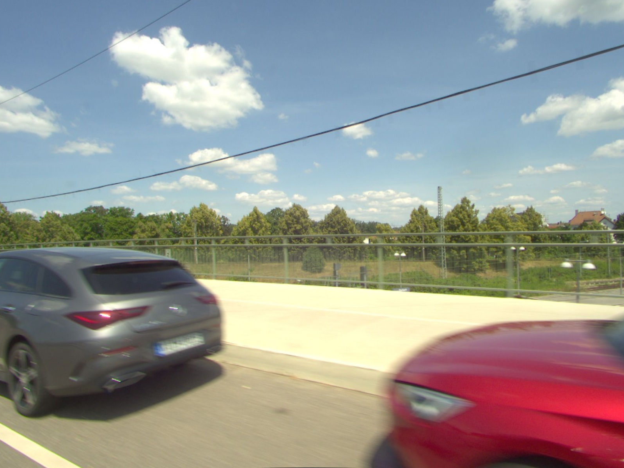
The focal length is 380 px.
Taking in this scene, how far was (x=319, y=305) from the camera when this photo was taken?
7.06 meters

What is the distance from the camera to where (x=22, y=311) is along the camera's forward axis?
11.0 ft

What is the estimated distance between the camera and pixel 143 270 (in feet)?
12.2

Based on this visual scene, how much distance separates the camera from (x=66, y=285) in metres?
3.34

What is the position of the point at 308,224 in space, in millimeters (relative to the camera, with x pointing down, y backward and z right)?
(-1917, -78835, -718)

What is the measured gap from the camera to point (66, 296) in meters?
3.34

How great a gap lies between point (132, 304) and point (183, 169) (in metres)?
10.3

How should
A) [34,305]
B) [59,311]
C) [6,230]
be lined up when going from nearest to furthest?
[59,311] < [34,305] < [6,230]

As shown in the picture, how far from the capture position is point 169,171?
13.1 m

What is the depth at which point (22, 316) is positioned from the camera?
10.9 feet

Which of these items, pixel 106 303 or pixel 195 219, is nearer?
pixel 106 303

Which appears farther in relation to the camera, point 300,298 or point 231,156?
point 231,156

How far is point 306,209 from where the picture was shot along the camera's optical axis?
78.9 m

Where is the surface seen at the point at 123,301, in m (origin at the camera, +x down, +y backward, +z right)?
(0.56, -3.27, -1.63)

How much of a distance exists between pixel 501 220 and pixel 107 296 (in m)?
79.9

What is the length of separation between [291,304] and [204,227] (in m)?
72.2

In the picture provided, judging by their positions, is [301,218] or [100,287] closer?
[100,287]

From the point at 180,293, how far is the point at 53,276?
1.14 metres

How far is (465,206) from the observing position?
6889 cm

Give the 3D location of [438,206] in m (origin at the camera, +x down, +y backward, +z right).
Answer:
(-4.34, -62.75, 20.52)

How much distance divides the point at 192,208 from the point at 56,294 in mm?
75605

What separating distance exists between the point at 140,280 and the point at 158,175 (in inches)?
425

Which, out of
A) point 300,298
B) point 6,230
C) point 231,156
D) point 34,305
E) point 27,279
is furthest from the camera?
point 6,230
